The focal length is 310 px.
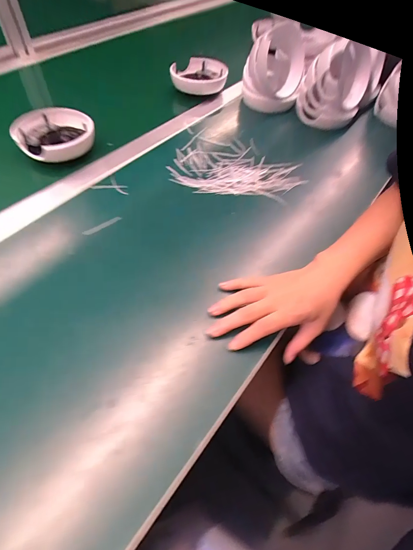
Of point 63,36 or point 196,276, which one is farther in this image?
point 63,36

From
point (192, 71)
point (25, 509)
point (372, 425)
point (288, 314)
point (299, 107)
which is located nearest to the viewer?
point (288, 314)

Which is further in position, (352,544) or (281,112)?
(352,544)

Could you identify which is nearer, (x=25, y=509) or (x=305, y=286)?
(x=305, y=286)

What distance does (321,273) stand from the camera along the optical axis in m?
0.348

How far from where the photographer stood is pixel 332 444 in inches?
15.22

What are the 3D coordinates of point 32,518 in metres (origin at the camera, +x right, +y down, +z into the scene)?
(-0.484, 0.679, 0.862)

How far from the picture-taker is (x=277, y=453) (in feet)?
1.518

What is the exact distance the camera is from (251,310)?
0.332 m

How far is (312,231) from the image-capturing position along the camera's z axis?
0.787 metres

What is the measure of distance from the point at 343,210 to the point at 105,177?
1.928 feet

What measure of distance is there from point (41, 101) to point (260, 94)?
2.027 ft

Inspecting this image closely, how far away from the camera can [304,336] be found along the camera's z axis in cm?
34.6

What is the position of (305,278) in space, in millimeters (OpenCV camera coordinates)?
(112, 4, 347)

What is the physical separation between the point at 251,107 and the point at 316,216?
0.978 feet

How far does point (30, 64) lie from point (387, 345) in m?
0.963

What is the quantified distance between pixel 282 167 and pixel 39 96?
734mm

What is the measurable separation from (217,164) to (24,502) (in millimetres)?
1022

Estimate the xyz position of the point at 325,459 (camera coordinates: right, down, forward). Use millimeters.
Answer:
(148, 229, 383)

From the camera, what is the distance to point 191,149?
0.541 m

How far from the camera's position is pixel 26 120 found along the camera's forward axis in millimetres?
521

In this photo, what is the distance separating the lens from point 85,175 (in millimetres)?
488

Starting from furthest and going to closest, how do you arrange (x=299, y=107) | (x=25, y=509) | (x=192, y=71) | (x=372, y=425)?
(x=25, y=509)
(x=192, y=71)
(x=299, y=107)
(x=372, y=425)
